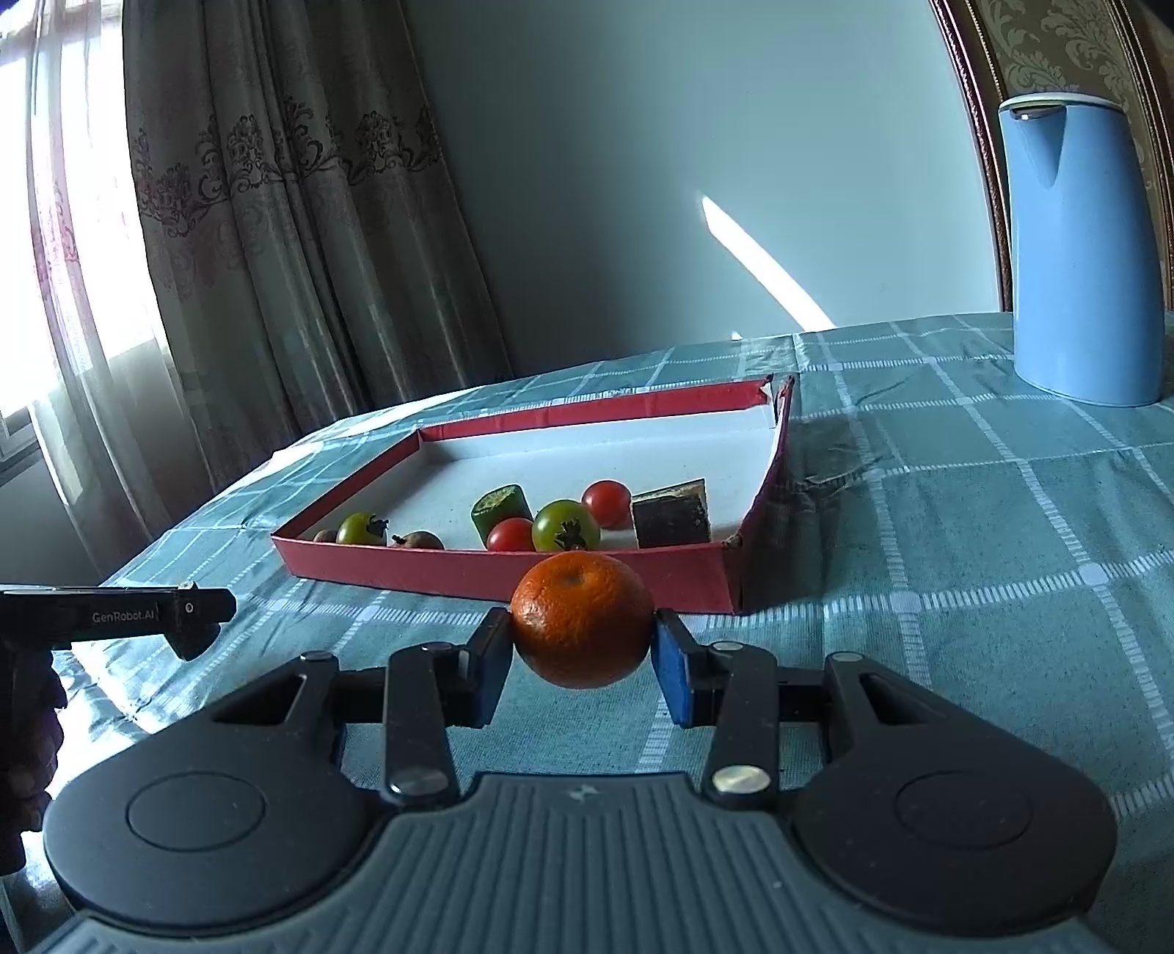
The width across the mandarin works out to 32 millimeters.
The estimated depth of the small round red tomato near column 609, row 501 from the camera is 292 millimeters.
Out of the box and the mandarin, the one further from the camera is the box.
